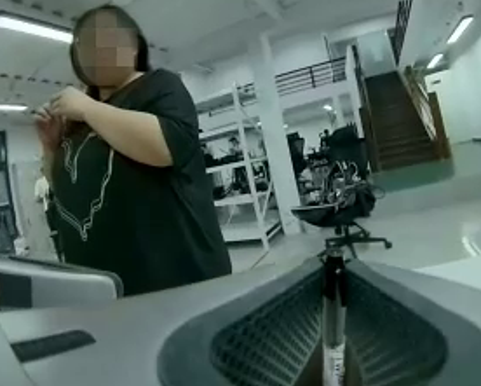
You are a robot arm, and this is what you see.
For the spot at (255, 261) and the spot at (420, 116), whose distance to the camera is larger?
The spot at (420, 116)

Looking at this photo, is the spot at (241, 133) farther from the camera than the spot at (225, 154)?
Nope

Could you work out the distance between the spot at (241, 133) and the spot at (225, 154)? Roughly is fine. Spell it out.
Fifty-four centimetres

What's the spatial distance between the spot at (420, 116) and the spot at (255, 261)? Roughly is fine. Spell it out.
Three hundred twenty-two centimetres

